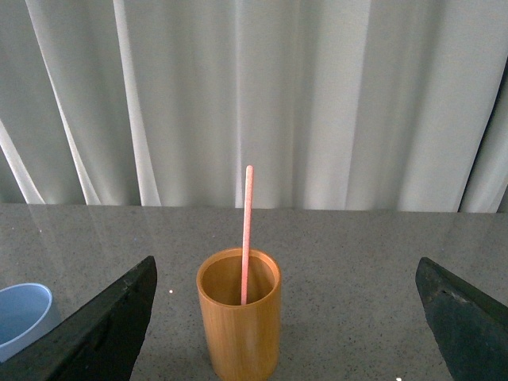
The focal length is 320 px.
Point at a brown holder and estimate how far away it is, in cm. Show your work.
Location: (242, 332)
Opposite edges: (202, 314), (279, 314)
Size in the image = 279 - 202 = 77 px
Physical size ≈ 7.5 cm
Depth = focal length × physical size / size in the image = 320 × 7.5 / 77 = 31.2 cm
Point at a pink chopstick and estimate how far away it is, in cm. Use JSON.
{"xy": [249, 174], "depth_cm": 32.9}
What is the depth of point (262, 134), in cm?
58.4
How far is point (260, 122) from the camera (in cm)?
57.2
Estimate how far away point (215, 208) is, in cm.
67.5
